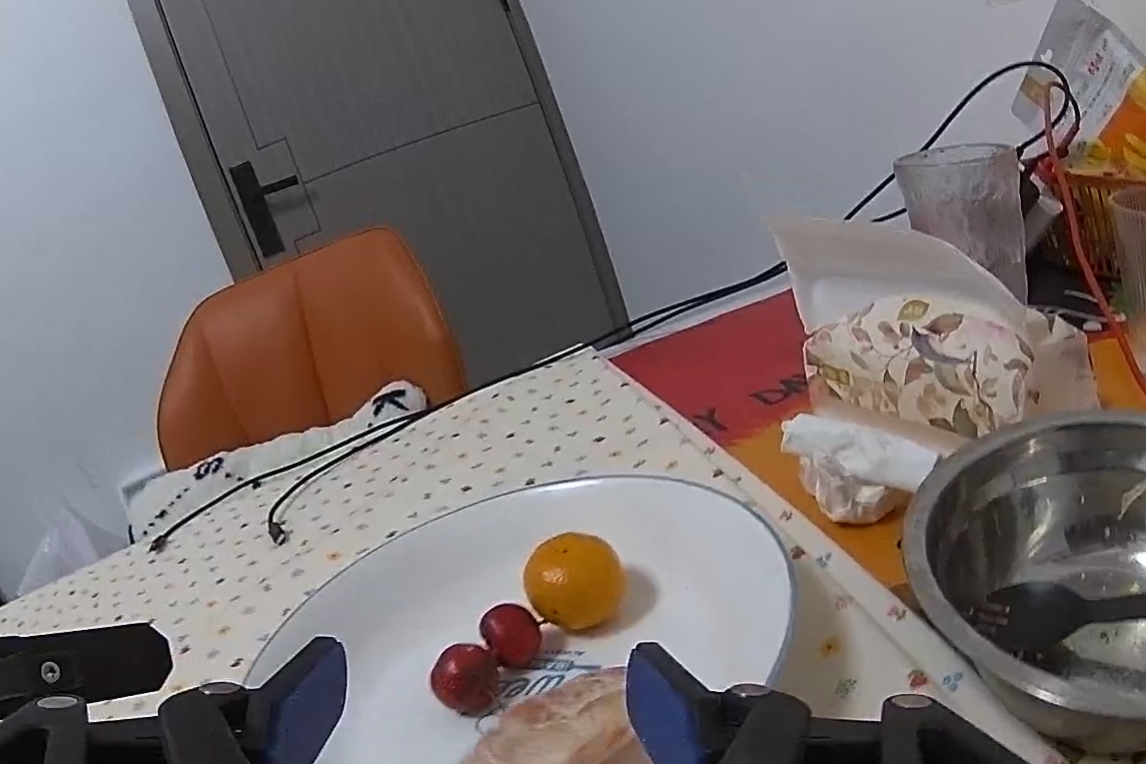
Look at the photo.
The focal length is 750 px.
- Width of the tangerine please.
- About 3.9 centimeters
- What's the as-the-crow-flies distance from the white plate at (713, 543) to the tangerine at (573, 582)?
- About 5.5 centimeters
- Please tell me the depth of the tangerine as seen from the camera.
- About 27.9 centimeters
